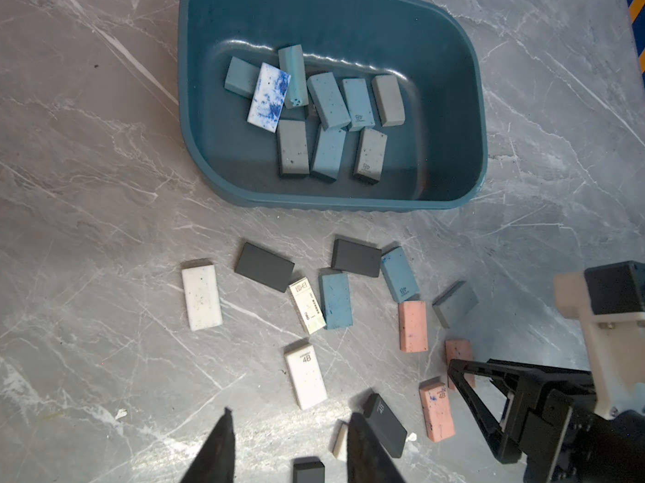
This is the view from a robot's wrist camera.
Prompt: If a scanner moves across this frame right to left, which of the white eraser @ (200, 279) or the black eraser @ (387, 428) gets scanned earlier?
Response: the black eraser

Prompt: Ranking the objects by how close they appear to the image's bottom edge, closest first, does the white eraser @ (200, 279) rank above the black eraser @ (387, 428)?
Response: no

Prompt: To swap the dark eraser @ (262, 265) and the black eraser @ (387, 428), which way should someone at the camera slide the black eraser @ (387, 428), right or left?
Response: left

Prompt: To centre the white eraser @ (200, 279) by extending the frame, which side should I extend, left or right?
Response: left

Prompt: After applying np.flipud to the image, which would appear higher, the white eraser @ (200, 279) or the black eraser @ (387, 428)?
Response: the black eraser

